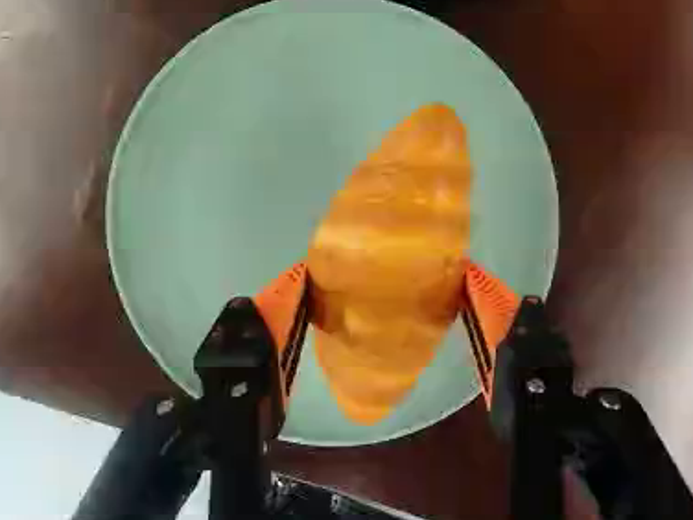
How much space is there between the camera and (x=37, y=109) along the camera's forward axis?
0.887 ft

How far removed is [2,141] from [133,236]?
0.103 meters

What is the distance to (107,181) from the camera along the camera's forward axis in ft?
0.902

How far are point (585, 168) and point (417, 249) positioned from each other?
152 mm

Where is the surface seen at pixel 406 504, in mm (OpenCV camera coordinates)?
(39, 155, 295)

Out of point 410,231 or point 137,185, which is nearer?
point 410,231

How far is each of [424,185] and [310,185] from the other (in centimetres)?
10.1

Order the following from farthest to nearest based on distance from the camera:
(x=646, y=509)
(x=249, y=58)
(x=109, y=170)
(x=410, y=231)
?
(x=109, y=170) > (x=249, y=58) > (x=410, y=231) > (x=646, y=509)

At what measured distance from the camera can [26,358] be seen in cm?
30.1

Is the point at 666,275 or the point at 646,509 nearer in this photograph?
the point at 646,509

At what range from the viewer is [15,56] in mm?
265

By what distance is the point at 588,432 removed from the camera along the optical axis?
116mm

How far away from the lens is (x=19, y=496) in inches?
46.26

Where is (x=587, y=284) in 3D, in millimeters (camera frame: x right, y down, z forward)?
(146, 16, 258)

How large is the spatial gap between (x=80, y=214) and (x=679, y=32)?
1.231 ft

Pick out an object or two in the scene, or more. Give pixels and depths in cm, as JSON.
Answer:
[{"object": "croissant", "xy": [393, 273], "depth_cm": 16.4}, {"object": "green plate", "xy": [194, 172], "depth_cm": 25.8}]

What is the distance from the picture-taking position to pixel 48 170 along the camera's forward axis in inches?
10.88

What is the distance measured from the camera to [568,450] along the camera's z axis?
4.54 inches
